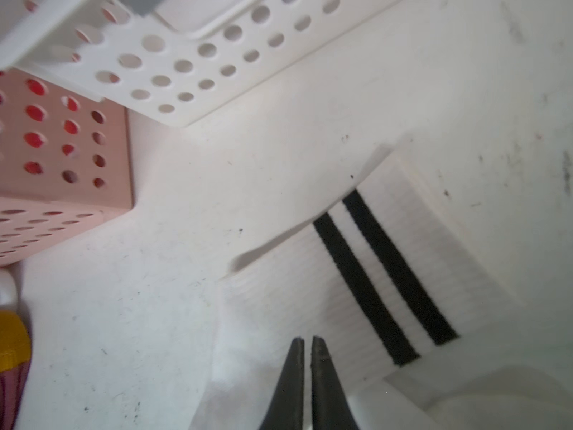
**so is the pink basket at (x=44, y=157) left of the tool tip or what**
Yes.

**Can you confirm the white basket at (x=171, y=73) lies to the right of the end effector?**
No.

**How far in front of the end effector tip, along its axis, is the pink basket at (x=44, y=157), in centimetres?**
6.2 centimetres.

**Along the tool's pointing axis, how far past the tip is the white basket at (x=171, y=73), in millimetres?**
70 millimetres.

